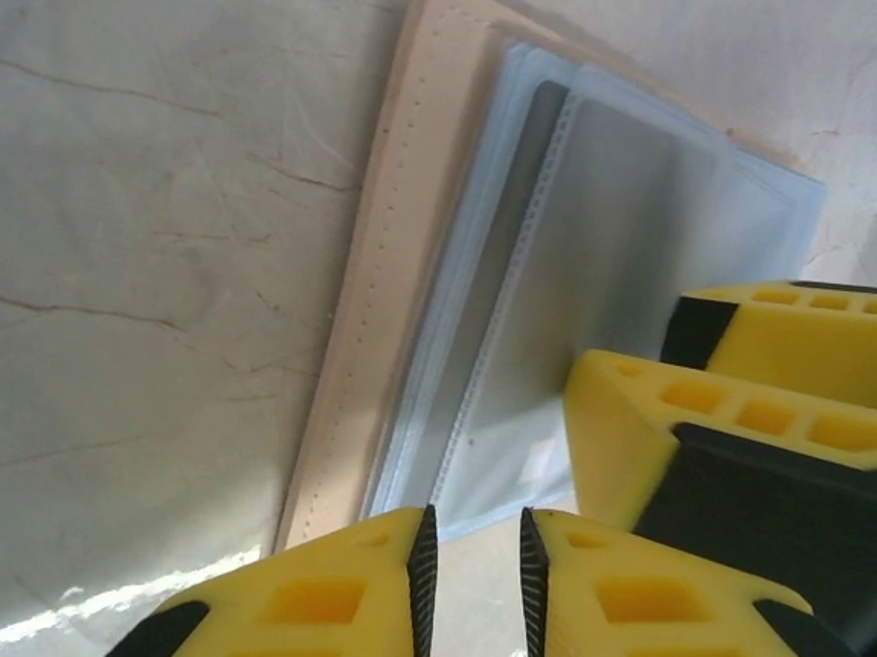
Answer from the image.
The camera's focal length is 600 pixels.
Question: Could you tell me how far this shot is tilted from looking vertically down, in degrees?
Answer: 47

